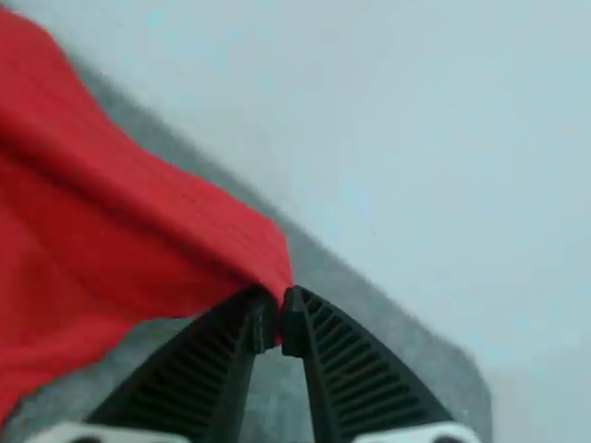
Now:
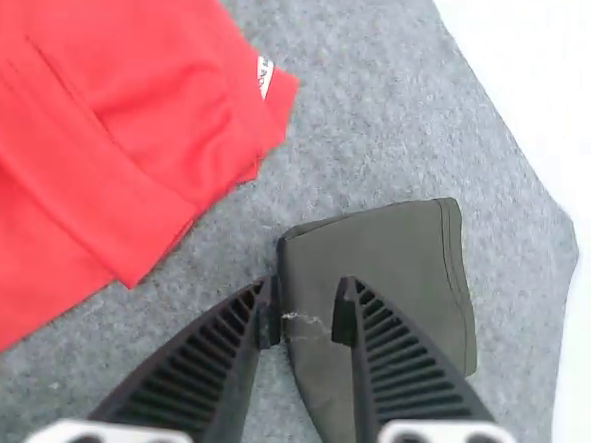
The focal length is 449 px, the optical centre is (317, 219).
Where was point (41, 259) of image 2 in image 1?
out of view
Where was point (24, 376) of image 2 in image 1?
out of view
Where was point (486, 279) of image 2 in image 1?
out of view
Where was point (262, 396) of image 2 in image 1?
out of view
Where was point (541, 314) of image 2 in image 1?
out of view
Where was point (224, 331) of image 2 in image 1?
on the gripper
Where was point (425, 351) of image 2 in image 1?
on the gripper
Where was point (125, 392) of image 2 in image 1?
on the gripper
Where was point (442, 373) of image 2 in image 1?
on the gripper
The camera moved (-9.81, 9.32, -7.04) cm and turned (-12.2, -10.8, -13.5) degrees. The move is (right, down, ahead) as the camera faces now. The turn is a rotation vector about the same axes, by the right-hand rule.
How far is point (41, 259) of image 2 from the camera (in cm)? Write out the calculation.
Same point in image 1: out of view, so can't triangulate
Depth ≈ 19.6 cm
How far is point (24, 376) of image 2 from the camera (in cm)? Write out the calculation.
Same point in image 1: out of view, so can't triangulate
Depth ≈ 18.8 cm
